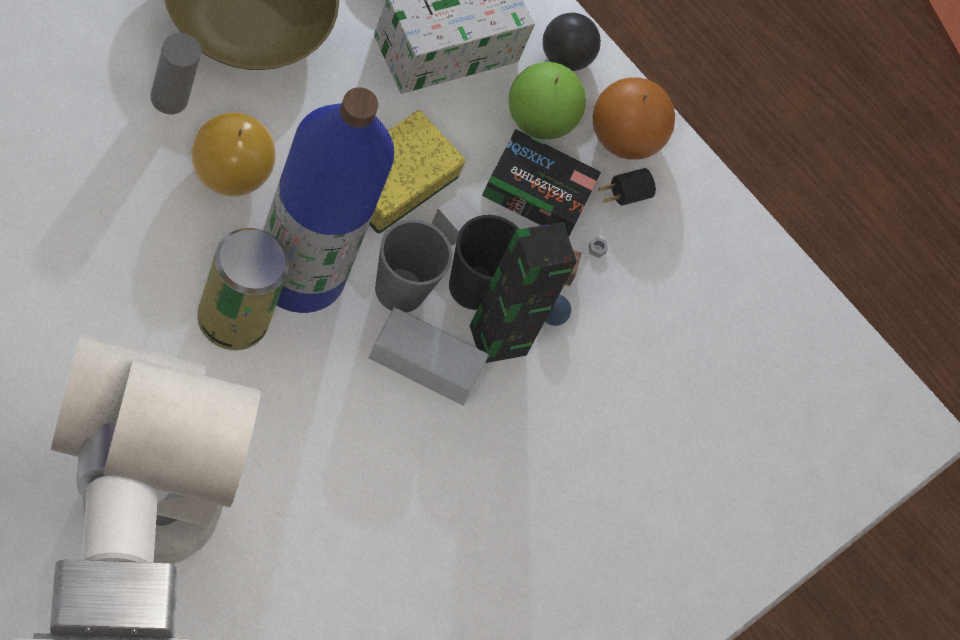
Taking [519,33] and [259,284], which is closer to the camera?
[259,284]

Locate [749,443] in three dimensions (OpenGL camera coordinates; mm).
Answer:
(251, -115, -2883)

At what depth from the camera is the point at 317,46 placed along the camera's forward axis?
292.0cm

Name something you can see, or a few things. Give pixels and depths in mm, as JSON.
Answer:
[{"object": "nut", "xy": [599, 243], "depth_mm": 2939}, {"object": "charger", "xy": [631, 187], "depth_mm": 2947}]

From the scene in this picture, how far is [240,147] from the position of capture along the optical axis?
9.261ft

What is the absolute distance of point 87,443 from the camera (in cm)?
236.0

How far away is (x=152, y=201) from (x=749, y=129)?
1.236 metres

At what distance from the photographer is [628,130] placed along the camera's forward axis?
2934 millimetres

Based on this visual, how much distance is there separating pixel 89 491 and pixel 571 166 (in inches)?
29.75

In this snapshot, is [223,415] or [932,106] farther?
[932,106]

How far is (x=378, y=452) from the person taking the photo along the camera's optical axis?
2.796 m

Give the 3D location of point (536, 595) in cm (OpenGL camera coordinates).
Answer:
(5.1, -24.7, -276.7)

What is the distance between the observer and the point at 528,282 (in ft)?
8.905

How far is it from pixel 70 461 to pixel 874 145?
1.527m

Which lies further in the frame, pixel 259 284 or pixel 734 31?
pixel 734 31

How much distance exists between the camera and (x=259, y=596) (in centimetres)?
270.9

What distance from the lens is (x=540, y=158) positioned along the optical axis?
2.937m

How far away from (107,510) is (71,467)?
40.4 cm
